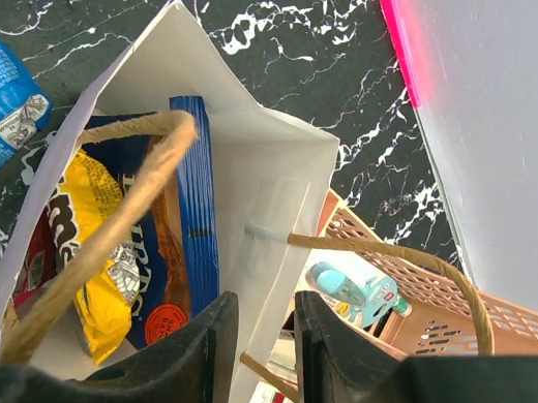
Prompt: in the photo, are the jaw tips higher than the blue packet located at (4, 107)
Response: no

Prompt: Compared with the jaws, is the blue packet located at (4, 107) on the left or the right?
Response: left

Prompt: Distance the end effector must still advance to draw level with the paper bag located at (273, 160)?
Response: approximately 7.2 cm

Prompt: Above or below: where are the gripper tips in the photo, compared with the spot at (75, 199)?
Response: below

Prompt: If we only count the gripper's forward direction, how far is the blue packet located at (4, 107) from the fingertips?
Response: approximately 13.7 cm

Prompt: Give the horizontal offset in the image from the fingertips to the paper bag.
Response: right: 0.2 cm

